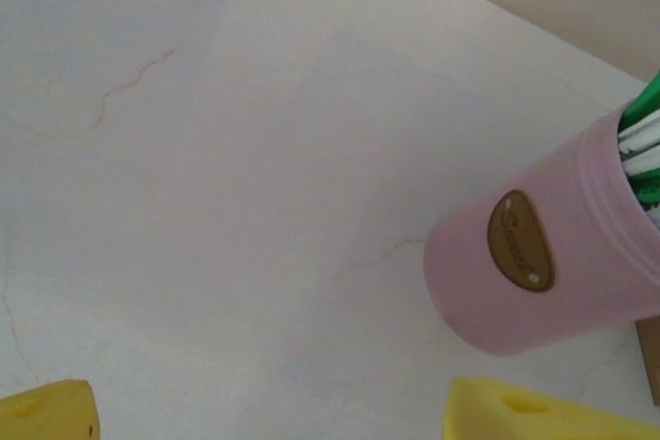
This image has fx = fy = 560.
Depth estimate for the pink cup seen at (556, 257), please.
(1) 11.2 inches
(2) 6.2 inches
(1) 11.2 inches
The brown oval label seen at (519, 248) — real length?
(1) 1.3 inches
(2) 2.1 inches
(2) 2.1 inches
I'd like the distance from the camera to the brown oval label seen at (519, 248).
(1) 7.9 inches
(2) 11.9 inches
(2) 11.9 inches
